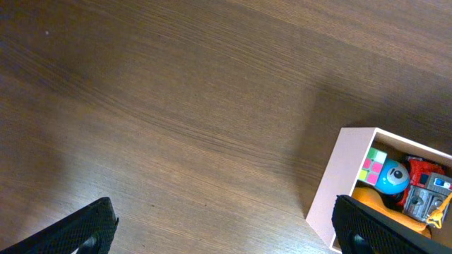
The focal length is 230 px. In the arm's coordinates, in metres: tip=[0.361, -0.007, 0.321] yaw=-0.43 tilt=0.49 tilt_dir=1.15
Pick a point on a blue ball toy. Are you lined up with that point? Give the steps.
Blue ball toy: at (393, 182)
Going straight down, the gripper lands at: (227, 151)
Offset right in the picture: about 0.271 m
Offset up in the picture: about -0.043 m
Picture right, in the arm's axes = (cos(yaw), sin(yaw)) = (cos(-0.43), sin(-0.43)) = (0.909, -0.417)
Picture up, in the arm's axes = (-sin(yaw), cos(yaw)) = (0.417, 0.909)
Move = offset right * picture right + offset up * picture up = 0.271 * (0.909, -0.417) + (-0.043) * (0.417, 0.909) = (0.228, -0.152) m
Target = tip + move = (0.361, -0.007) + (0.228, -0.152) = (0.589, -0.159) m
Distance to move = sqrt(0.228^2 + (-0.152)^2) = 0.274 m
Lined up (within 0.02 m)? 0.274 >= 0.02, so no
